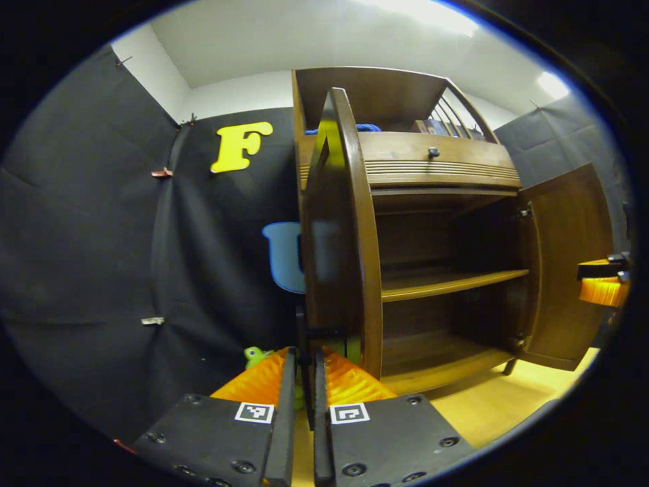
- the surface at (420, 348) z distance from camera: 24.7 in
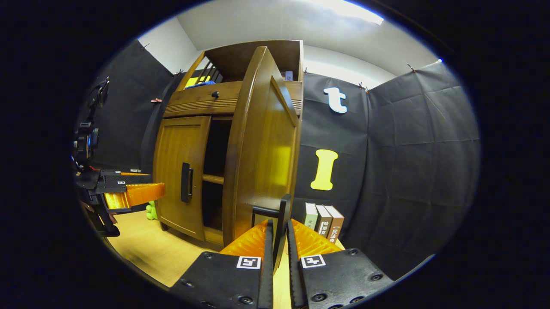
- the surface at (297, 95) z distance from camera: 14.8 in
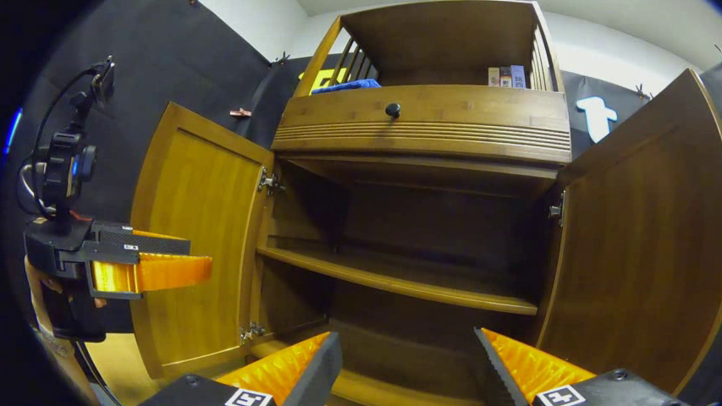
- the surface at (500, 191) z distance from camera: 19.9 in
